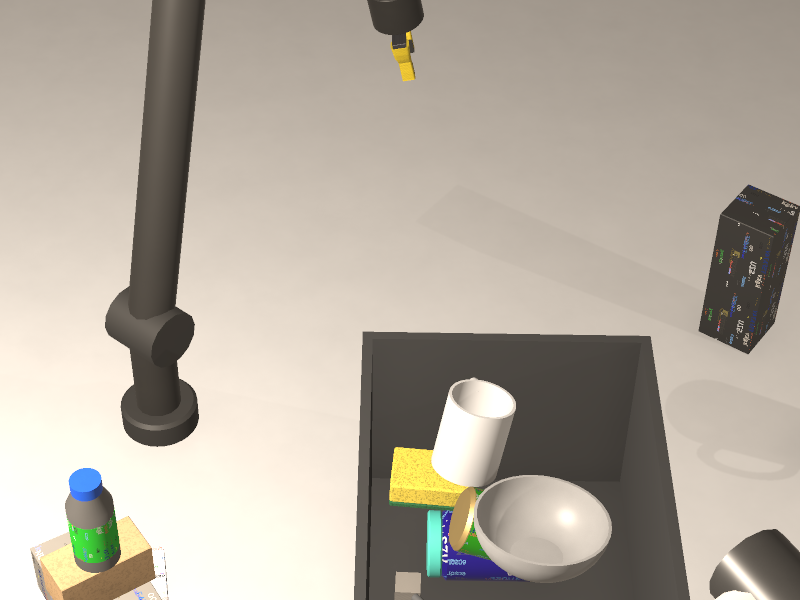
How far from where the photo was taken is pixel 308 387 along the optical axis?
198.9cm

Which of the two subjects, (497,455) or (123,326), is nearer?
(497,455)

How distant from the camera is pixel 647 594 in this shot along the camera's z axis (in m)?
1.671

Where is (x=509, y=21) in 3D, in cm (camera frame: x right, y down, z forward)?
(16.9, -42.9, 257.7)

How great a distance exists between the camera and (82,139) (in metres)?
2.341

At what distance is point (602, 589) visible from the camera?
1.771 m

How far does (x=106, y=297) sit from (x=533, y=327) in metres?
0.536

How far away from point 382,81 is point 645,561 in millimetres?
1002

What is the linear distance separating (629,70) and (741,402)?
686mm

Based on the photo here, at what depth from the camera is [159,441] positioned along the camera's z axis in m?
1.905

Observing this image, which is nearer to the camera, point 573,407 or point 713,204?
point 573,407

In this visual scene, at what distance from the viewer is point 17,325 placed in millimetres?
2061

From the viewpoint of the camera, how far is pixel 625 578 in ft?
5.847

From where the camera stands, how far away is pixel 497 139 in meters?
2.355

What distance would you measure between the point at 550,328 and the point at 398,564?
0.418 m

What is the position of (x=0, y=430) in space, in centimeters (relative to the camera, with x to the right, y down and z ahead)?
(-46.1, 15.1, 193.1)

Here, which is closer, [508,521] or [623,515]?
[508,521]
